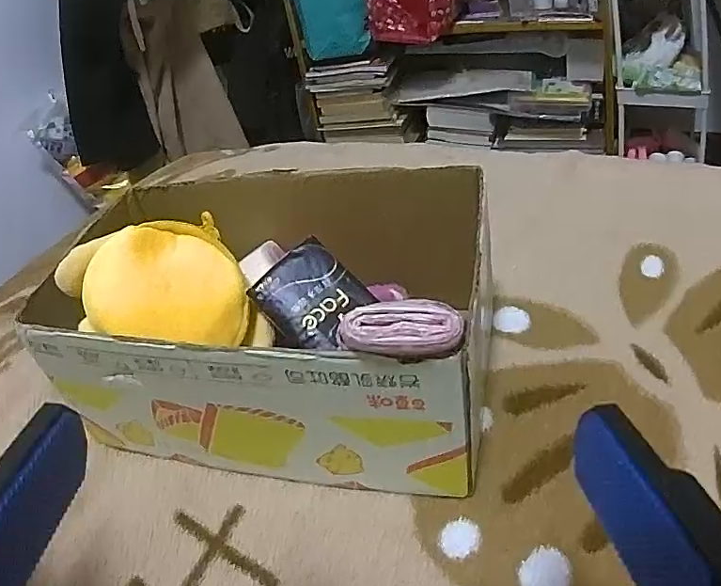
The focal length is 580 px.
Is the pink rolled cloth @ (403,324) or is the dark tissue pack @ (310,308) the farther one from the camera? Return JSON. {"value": "dark tissue pack"}
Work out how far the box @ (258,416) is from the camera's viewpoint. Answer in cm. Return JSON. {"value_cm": 26.9}
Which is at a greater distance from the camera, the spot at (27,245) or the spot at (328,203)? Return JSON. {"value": "spot at (27,245)"}
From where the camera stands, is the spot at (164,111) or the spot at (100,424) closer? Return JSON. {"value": "spot at (100,424)"}
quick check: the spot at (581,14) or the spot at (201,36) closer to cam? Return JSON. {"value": "spot at (581,14)"}
